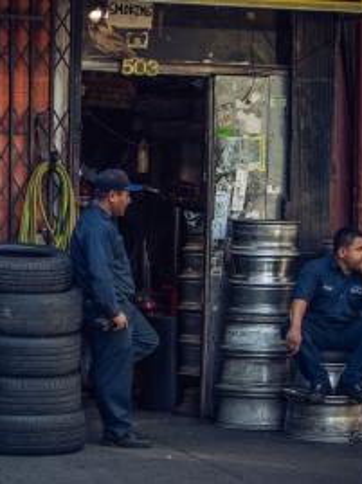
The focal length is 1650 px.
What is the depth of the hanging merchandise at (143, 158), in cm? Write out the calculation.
Edge pixels: (143, 139), (143, 173)
True span: about 31.4 cm
Apparent span = 173 - 139 = 34 px
Depth = focal length * true span / apparent span = 1650 * 31.4 / 34 = 1523.8 cm
